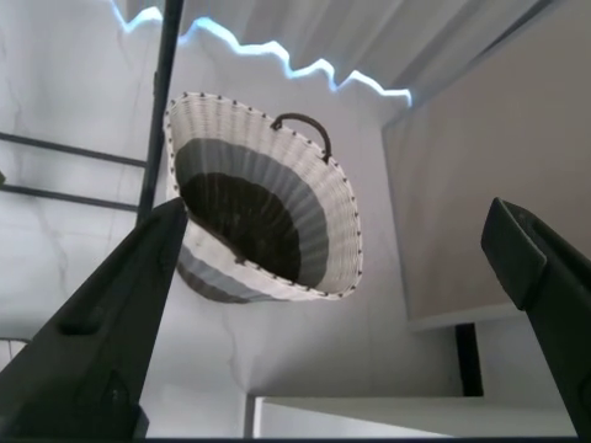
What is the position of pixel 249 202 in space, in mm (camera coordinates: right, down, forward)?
(-131, -55, 1145)

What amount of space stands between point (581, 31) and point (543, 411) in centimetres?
95.4

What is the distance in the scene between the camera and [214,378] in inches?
41.92

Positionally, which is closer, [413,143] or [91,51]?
[91,51]

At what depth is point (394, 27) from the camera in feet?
4.420

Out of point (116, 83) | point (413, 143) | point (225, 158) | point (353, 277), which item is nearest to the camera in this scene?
point (353, 277)

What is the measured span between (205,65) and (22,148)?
0.617 meters

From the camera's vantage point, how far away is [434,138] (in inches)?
54.75

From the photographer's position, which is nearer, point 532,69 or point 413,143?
point 532,69

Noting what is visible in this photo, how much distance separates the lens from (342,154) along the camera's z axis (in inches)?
58.81

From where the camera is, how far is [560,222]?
96.1 centimetres

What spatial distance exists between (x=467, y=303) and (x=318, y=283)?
515 mm

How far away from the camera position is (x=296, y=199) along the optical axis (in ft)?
3.488

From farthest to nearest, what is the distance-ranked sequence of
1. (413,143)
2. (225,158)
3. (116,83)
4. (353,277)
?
1. (413,143)
2. (116,83)
3. (225,158)
4. (353,277)

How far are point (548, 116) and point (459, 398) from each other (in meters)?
0.873

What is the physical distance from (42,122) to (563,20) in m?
1.448

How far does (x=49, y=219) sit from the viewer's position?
104.3cm

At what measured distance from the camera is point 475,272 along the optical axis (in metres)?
1.155

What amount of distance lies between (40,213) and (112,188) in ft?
0.611

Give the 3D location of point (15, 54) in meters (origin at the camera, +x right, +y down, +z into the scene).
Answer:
(-0.799, -0.477, 1.145)

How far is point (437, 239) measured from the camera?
1.299m

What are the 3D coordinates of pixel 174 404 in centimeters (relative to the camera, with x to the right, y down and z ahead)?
(-30.7, 46.4, 101.3)
